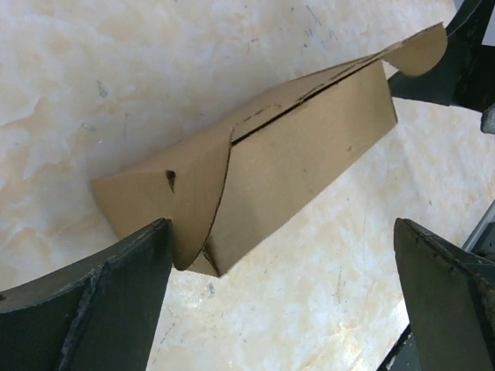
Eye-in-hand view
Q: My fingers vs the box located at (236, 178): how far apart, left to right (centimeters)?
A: left: 1.9 cm
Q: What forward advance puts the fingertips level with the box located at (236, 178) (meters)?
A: around 0.018 m
